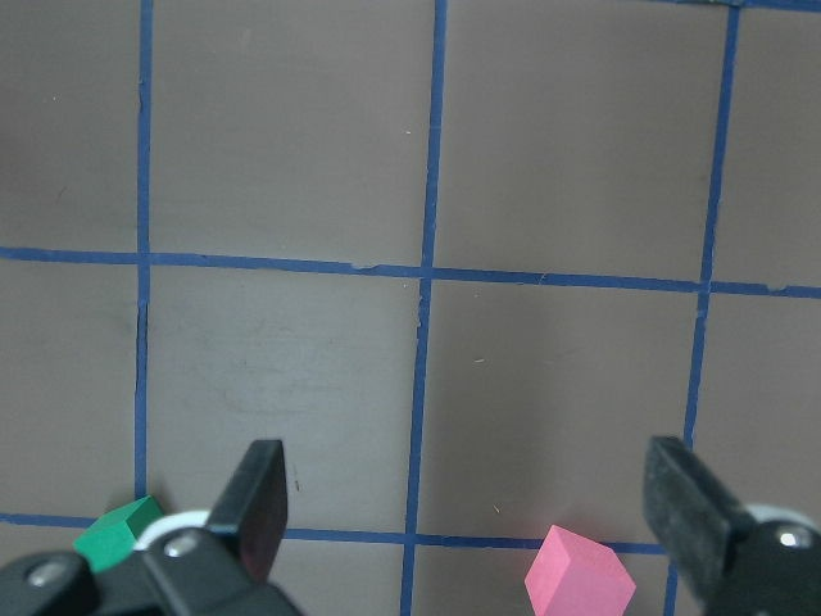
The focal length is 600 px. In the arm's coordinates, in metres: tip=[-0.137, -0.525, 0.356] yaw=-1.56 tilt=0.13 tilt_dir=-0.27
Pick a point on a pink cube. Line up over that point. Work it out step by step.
Pink cube: pixel (577, 576)
Where the gripper would land: (429, 318)
Offset right in the picture ≈ 0.114 m
Offset up in the picture ≈ -0.200 m
Picture right, in the arm's axes = (cos(yaw), sin(yaw)) = (cos(-1.56), sin(-1.56)) = (0.011, -1.000)
Picture up, in the arm's axes = (-sin(yaw), cos(yaw)) = (1.000, 0.011)
Move = offset right × picture right + offset up × picture up = 0.114 × (0.011, -1.000) + (-0.200) × (1.000, 0.011) = (-0.199, -0.116) m
Goal = tip + move = (-0.137, -0.525) + (-0.199, -0.116) = (-0.336, -0.641) m
Length of the move = √((-0.199)² + (-0.116)²) = 0.230 m
Lined up already (within 0.02 m)? 0.230 ≥ 0.02, so no
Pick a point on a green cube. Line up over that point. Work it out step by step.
Green cube: pixel (107, 544)
Where the gripper would land: (429, 318)
Offset right in the picture ≈ -0.256 m
Offset up in the picture ≈ -0.170 m
Picture right, in the arm's axes = (cos(yaw), sin(yaw)) = (cos(-1.56), sin(-1.56)) = (0.011, -1.000)
Picture up, in the arm's axes = (-sin(yaw), cos(yaw)) = (1.000, 0.011)
Move = offset right × picture right + offset up × picture up = -0.256 × (0.011, -1.000) + (-0.170) × (1.000, 0.011) = (-0.173, 0.254) m
Goal = tip + move = (-0.137, -0.525) + (-0.173, 0.254) = (-0.310, -0.271) m
Length of the move = √((-0.173)² + 0.254²) = 0.307 m
Lined up already (within 0.02 m)? 0.307 ≥ 0.02, so no
